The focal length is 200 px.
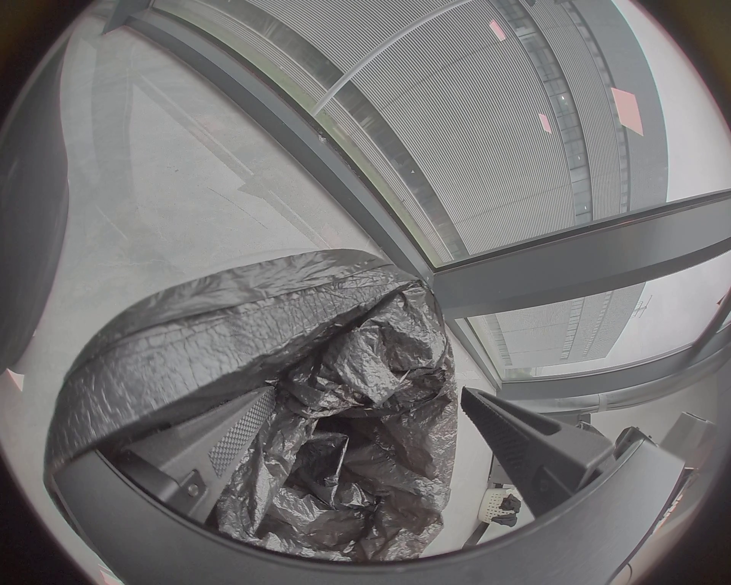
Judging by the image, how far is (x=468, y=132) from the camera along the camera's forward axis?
1.011ft

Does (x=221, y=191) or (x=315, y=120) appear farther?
(x=315, y=120)

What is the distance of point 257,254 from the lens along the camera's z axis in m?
0.29

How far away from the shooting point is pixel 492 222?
1.494 ft

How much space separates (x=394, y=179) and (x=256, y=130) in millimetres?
334

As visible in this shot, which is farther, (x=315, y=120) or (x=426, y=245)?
(x=426, y=245)

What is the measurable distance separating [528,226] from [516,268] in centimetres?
12.2

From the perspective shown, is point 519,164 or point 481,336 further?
point 481,336

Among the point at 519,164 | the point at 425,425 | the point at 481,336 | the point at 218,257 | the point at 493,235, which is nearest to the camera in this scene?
the point at 425,425

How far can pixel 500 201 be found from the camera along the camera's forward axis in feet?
1.32

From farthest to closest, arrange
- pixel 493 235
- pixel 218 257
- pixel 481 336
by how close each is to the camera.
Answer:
pixel 481 336
pixel 493 235
pixel 218 257

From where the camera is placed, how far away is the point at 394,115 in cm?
32.4

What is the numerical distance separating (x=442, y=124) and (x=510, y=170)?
18.2 cm

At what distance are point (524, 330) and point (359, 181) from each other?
948mm

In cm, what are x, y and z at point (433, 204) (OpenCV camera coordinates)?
(17.6, -23.2, 47.3)

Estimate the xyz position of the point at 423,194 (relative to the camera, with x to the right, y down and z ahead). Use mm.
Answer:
(146, -252, 458)

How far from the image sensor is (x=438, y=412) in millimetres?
145

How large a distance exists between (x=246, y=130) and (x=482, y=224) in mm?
601

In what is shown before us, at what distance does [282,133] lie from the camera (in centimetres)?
32.5

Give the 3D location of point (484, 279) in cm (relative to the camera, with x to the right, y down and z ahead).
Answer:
(33.3, -4.0, 50.0)

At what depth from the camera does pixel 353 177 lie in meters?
0.43

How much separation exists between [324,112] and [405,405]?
0.55m

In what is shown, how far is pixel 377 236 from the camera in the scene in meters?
0.50
